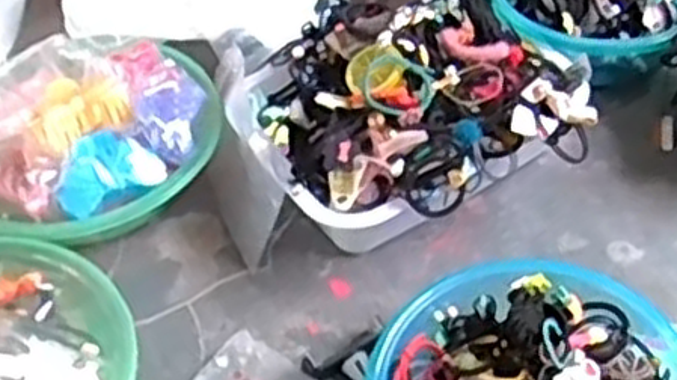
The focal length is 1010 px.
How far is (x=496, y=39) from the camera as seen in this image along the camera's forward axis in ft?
2.857

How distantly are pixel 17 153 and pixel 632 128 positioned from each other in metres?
0.555

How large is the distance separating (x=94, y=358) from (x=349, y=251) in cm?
23.0

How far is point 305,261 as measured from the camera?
86.7 centimetres

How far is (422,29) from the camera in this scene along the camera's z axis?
0.862 m

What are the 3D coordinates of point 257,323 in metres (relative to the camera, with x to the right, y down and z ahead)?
(-0.063, 0.105, 0.828)

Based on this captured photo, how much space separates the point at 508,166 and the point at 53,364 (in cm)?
37.7

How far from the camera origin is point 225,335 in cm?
82.1

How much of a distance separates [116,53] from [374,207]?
28.9cm

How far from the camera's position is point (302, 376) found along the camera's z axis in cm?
78.3

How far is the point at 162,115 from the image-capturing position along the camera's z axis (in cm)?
85.6

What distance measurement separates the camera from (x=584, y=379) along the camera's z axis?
2.243 feet

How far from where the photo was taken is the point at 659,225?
87.1 centimetres

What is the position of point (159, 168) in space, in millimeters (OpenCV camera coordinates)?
(-146, -19, 852)

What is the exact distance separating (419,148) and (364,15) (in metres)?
0.172

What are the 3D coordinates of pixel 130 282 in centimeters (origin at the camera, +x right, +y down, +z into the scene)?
(-17.0, 7.5, 86.7)

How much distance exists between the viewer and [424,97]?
822 millimetres

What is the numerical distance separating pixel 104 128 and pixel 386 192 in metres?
0.237
